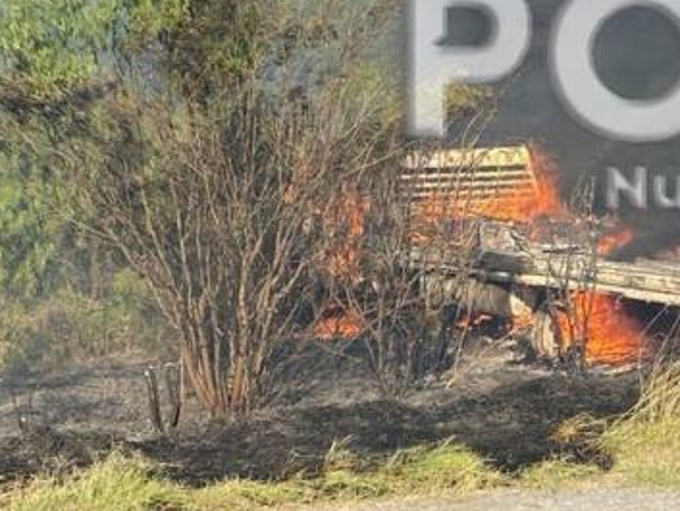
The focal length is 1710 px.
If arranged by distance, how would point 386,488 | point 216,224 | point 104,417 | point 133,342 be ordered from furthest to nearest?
point 133,342 → point 104,417 → point 216,224 → point 386,488

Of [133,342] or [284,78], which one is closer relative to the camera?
[284,78]

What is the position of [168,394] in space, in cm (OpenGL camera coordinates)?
(-104, -85, -1092)

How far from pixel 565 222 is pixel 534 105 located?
84.4 inches

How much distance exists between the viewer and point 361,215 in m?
9.91

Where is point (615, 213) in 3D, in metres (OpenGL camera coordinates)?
(2.17, 0.33, -13.44)

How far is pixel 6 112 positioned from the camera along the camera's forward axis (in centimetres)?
925

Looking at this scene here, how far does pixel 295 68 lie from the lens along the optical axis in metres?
9.30

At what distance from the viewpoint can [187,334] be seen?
9385 mm

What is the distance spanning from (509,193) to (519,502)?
6.06 meters

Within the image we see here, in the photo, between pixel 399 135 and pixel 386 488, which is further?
pixel 399 135

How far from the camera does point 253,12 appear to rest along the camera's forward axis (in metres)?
9.04

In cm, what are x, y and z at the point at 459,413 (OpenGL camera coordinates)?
(62, -83, -901)

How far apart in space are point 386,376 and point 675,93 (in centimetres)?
496

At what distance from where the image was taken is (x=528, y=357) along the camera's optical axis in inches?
465

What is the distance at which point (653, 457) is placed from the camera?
7.86m

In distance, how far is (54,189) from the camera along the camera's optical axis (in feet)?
31.7

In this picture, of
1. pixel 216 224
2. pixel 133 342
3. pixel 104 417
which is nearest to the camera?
pixel 216 224

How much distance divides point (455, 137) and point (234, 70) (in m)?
1.89

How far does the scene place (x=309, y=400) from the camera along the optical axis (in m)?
10.3

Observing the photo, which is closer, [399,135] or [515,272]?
[399,135]

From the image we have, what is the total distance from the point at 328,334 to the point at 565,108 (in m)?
4.46

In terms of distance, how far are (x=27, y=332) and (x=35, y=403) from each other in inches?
109
